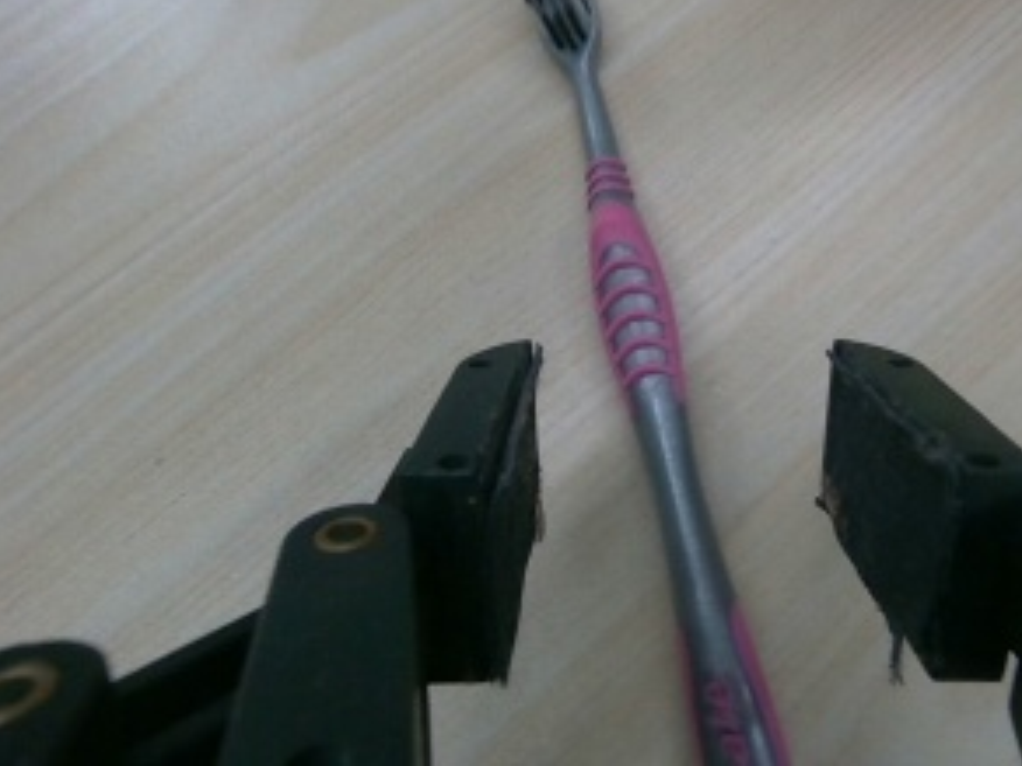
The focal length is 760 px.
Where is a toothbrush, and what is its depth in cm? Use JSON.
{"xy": [740, 732], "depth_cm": 11.3}
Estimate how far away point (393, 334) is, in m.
0.141
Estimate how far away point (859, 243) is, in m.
0.141
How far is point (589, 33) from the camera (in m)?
0.155
